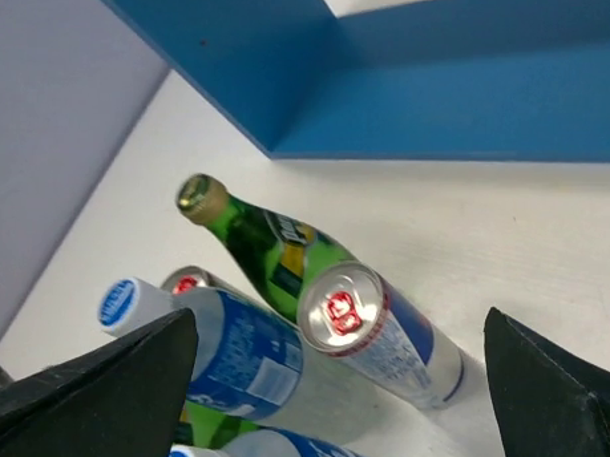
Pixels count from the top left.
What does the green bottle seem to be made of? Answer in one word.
Glass

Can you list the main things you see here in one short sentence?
I see a green bottle, plastic bottles with blue labels, a couple of cans, a blue panel structure and two dark gripper fingers.

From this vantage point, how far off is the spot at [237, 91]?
546mm

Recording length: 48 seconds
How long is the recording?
The recording is 48 seconds long.

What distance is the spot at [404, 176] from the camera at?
470mm

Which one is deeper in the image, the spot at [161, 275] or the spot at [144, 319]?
the spot at [161, 275]

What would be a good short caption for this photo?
A gripper reaches toward a cluster of drinks on a pale surface.

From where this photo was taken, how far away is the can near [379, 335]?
260mm

